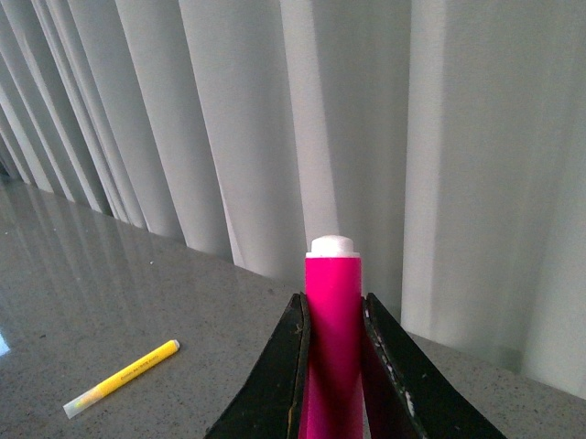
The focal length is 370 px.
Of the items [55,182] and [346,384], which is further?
[55,182]

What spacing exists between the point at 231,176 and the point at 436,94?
12.19 inches

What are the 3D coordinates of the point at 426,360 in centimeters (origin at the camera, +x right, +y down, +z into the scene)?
(2.7, 2.7, 7.2)

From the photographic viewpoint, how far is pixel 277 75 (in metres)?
0.443

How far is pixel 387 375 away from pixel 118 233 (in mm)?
851

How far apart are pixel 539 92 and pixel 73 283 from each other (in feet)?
2.376

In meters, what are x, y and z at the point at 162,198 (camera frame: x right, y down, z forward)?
(-0.262, -0.052, 0.730)

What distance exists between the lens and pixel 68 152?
35.00 inches

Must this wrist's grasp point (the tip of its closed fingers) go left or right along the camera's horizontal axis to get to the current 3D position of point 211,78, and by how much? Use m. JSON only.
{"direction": "left", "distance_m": 0.109}

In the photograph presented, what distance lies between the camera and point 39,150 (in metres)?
1.081

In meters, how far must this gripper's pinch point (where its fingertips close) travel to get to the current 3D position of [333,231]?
0.368

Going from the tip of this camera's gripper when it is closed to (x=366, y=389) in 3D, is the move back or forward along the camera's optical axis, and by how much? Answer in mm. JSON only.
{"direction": "back", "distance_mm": 20}

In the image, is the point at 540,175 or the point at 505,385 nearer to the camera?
the point at 540,175

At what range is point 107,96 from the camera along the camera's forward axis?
0.642m

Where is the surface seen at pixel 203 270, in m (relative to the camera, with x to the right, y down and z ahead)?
(-0.156, 0.081, 0.636)

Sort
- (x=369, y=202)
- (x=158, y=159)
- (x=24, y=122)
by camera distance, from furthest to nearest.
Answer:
(x=24, y=122) → (x=158, y=159) → (x=369, y=202)

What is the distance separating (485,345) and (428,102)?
308 mm

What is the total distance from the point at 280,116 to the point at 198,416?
0.366 metres

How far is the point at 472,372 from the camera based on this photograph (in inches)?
15.22

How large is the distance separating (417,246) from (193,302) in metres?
0.342

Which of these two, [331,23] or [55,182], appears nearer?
[331,23]

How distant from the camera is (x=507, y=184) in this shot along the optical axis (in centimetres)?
34.9

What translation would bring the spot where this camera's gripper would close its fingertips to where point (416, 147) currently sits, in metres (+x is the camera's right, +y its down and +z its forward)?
(0.107, -0.093, 0.238)

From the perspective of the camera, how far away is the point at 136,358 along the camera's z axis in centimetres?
45.8

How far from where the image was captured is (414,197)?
1.191 ft

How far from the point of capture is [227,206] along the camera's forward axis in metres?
0.568

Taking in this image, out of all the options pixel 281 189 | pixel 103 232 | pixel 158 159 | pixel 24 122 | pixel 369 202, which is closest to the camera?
pixel 369 202
